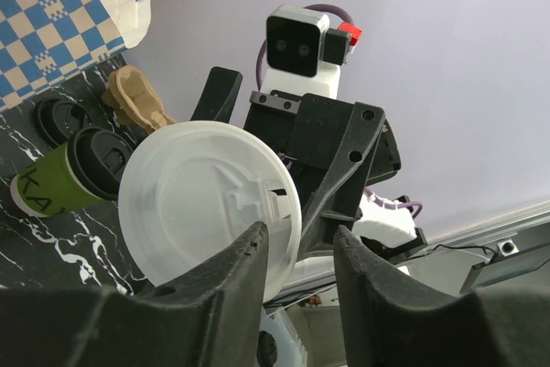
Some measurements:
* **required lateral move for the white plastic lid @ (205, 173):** Left
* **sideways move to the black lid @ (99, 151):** Left 22.0 cm
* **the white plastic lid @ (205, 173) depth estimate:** 15.6 cm
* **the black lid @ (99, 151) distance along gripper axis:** 17.5 cm
